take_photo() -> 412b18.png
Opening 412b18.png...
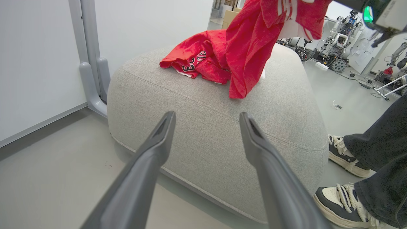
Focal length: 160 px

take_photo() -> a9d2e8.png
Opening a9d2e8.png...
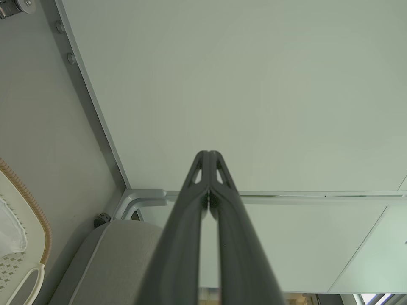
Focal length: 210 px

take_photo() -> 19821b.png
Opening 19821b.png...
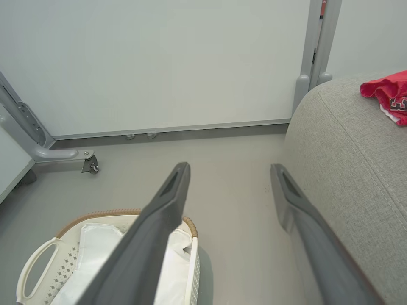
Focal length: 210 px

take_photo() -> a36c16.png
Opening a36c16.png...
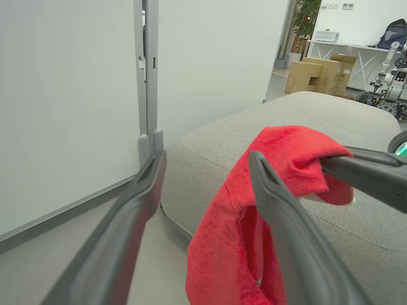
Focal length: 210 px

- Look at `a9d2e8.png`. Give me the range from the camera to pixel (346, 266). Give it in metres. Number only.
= 1.136
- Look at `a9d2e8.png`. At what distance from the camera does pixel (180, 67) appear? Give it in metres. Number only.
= 0.598
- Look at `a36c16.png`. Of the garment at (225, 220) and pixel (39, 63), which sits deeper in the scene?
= pixel (39, 63)
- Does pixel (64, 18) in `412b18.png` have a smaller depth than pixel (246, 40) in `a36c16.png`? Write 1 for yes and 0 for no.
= 1
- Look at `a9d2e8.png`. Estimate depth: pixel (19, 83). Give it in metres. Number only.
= 0.494
